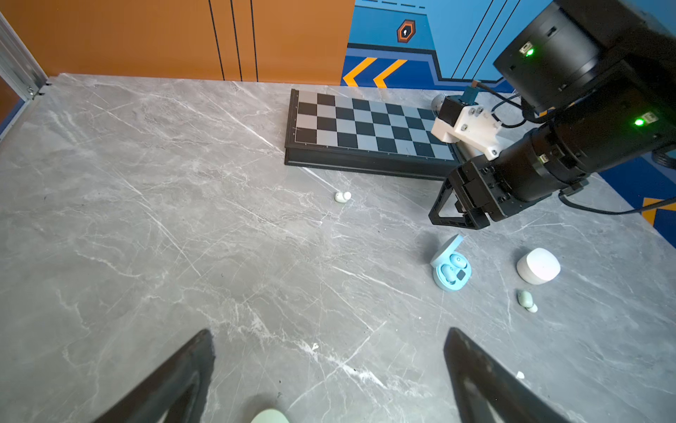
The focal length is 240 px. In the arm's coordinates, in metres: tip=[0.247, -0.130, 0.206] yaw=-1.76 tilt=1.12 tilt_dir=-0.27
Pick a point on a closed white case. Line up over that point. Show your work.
Closed white case: pixel (537, 265)
Spot straight below the gripper: (293, 378)
Offset right in the image ≈ 0.339 m
Offset up in the image ≈ 0.127 m
Image right, in the arm's axes = (cos(yaw), sin(yaw)) = (cos(-1.76), sin(-1.76)) = (-0.188, -0.982)
Image up, in the arm's axes = (-sin(yaw), cos(yaw)) = (0.982, -0.188)
Move = offset right × image right + offset up × image up = 0.339 × (-0.188, -0.982) + 0.127 × (0.982, -0.188) = (0.061, -0.357) m
Target = tip + move = (0.247, -0.130) + (0.061, -0.357) = (0.308, -0.487) m
Distance to move = √(0.061² + (-0.357)²) = 0.362 m
Lined up to begin with (within 0.02 m)? 0.362 ≥ 0.02, so no
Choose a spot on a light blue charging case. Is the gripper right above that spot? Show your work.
Light blue charging case: pixel (451, 268)
Spot straight below the gripper: (293, 378)
Offset right in the image ≈ 0.199 m
Offset up in the image ≈ 0.113 m
Image right, in the arm's axes = (cos(yaw), sin(yaw)) = (cos(-1.76), sin(-1.76)) = (-0.188, -0.982)
Image up, in the arm's axes = (-sin(yaw), cos(yaw)) = (0.982, -0.188)
Move = offset right × image right + offset up × image up = 0.199 × (-0.188, -0.982) + 0.113 × (0.982, -0.188) = (0.074, -0.217) m
Target = tip + move = (0.247, -0.130) + (0.074, -0.217) = (0.321, -0.347) m
Distance to move = √(0.074² + (-0.217)²) = 0.229 m
Lined up (within 0.02 m)? 0.229 ≥ 0.02, so no
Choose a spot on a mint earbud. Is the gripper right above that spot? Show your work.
Mint earbud: pixel (525, 300)
Spot straight below the gripper: (293, 378)
Offset right in the image ≈ 0.310 m
Offset up in the image ≈ 0.084 m
Image right, in the arm's axes = (cos(yaw), sin(yaw)) = (cos(-1.76), sin(-1.76)) = (-0.188, -0.982)
Image up, in the arm's axes = (-sin(yaw), cos(yaw)) = (0.982, -0.188)
Move = offset right × image right + offset up × image up = 0.310 × (-0.188, -0.982) + 0.084 × (0.982, -0.188) = (0.024, -0.320) m
Target = tip + move = (0.247, -0.130) + (0.024, -0.320) = (0.271, -0.450) m
Distance to move = √(0.024² + (-0.320)²) = 0.321 m
Lined up (within 0.02 m)? 0.321 ≥ 0.02, so no
